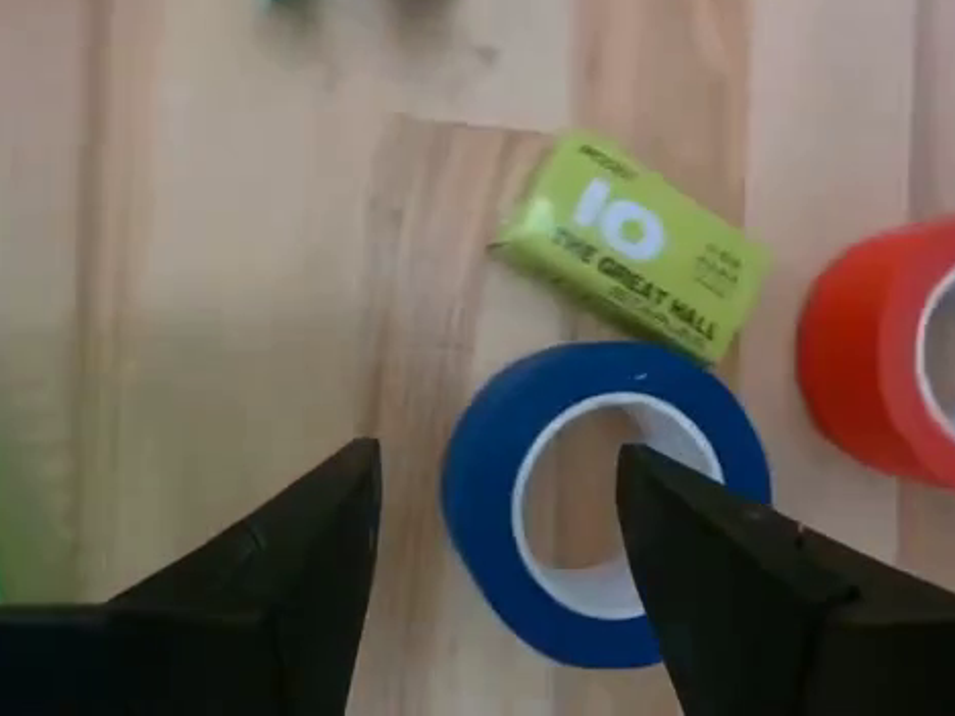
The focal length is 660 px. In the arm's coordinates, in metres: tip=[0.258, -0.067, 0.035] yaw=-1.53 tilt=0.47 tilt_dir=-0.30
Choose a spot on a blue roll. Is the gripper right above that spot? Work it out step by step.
Blue roll: at (568, 606)
Going straight down, the gripper lands at: (488, 466)
Gap right in the picture ~ 0.014 m
Gap up in the picture ~ -0.025 m
Picture right, in the arm's axes = (cos(yaw), sin(yaw)) = (cos(-1.53), sin(-1.53)) = (0.041, -0.999)
Picture up, in the arm's axes = (-sin(yaw), cos(yaw)) = (0.999, 0.041)
Move = gap right * picture right + gap up * picture up = 0.014 * (0.041, -0.999) + (-0.025) * (0.999, 0.041) = (-0.024, -0.015) m
New position = tip + move = (0.258, -0.067) + (-0.024, -0.015) = (0.234, -0.082) m
Distance to move = sqrt((-0.024)**2 + (-0.015)**2) = 0.028 m
Lined up (within 0.02 m)? 0.028 >= 0.02, so no
